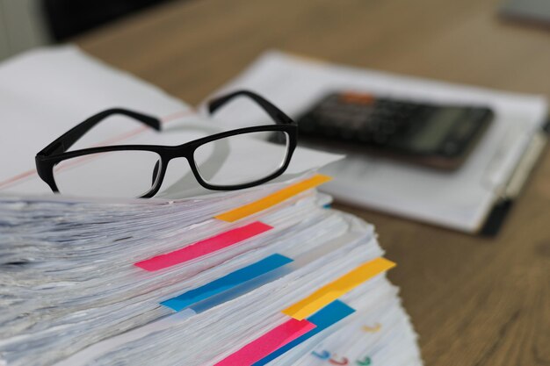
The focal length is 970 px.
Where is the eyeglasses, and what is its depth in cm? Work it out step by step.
Pixel: (155, 159)
Edges: (37, 169), (295, 143)
Size in the image = sqrt((295 - 37)^2 + (169 - 143)^2) = 259 px
True size ≈ 12.6 cm
Distance = focal length * true size / size in the image = 970 * 12.6 / 259 = 47.2 cm
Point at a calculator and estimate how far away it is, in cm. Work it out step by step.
Pixel: (395, 127)
Edges: (297, 120), (481, 134)
Size in the image = sqrt((481 - 297)^2 + (134 - 120)^2) = 185 px
True size ≈ 12.9 cm
Distance = focal length * true size / size in the image = 970 * 12.9 / 185 = 67.6 cm
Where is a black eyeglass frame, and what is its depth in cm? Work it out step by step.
Pixel: (167, 152)
Edges: (35, 157), (297, 132)
Size in the image = sqrt((297 - 35)^2 + (157 - 132)^2) = 263 px
True size ≈ 12.1 cm
Distance = focal length * true size / size in the image = 970 * 12.1 / 263 = 44.6 cm
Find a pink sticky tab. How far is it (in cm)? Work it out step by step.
Pixel: (203, 247)
Edges: (140, 267), (271, 226)
Size in the image = sqrt((271 - 140)^2 + (267 - 226)^2) = 137 px
True size ≈ 6.1 cm
Distance = focal length * true size / size in the image = 970 * 6.1 / 137 = 43.2 cm
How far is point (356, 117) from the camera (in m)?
0.69
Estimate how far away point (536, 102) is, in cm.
74.8
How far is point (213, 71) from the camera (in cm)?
86.6
